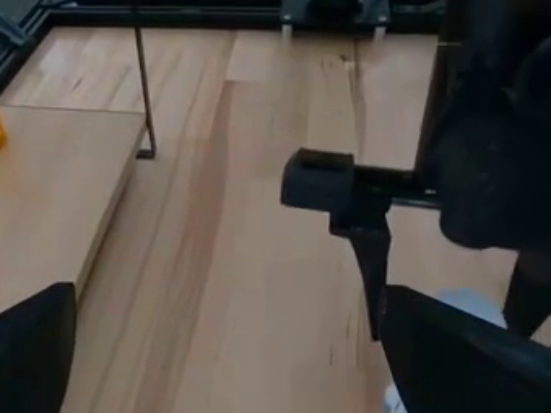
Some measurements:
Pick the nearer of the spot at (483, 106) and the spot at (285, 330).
the spot at (483, 106)
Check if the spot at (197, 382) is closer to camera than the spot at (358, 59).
yes
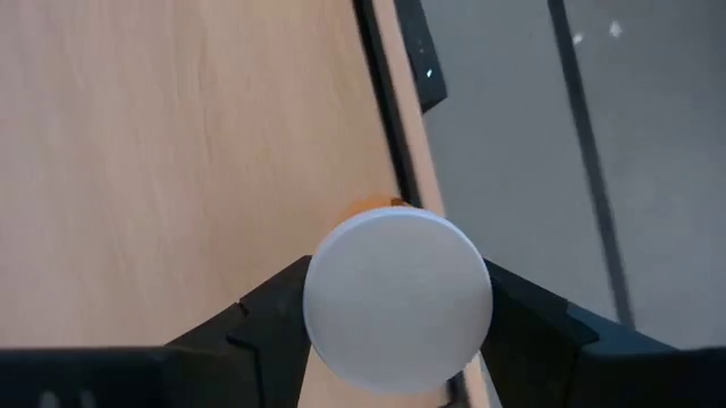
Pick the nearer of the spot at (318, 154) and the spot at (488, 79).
the spot at (318, 154)
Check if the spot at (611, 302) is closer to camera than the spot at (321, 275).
no
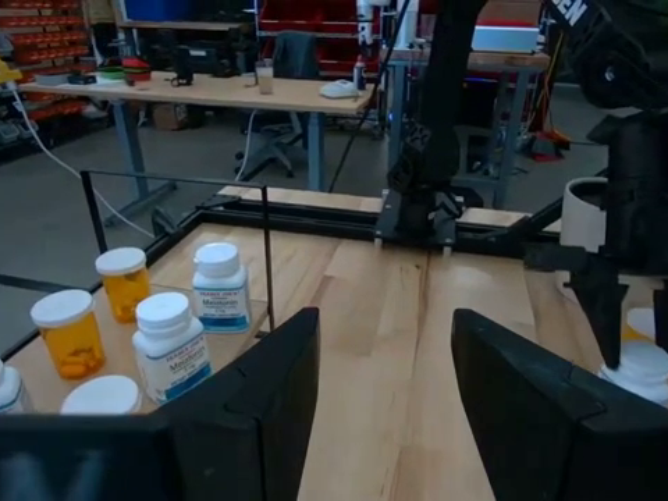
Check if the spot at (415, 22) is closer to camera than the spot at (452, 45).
no
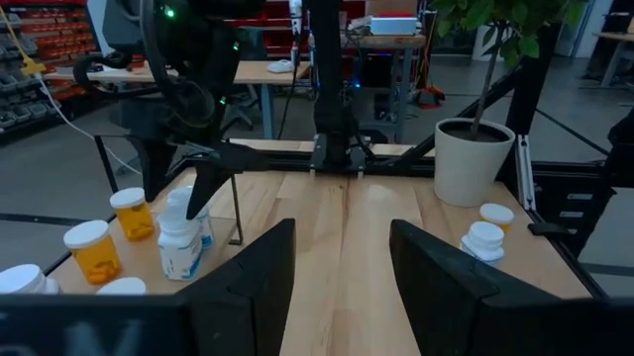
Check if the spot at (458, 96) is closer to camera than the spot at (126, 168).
no
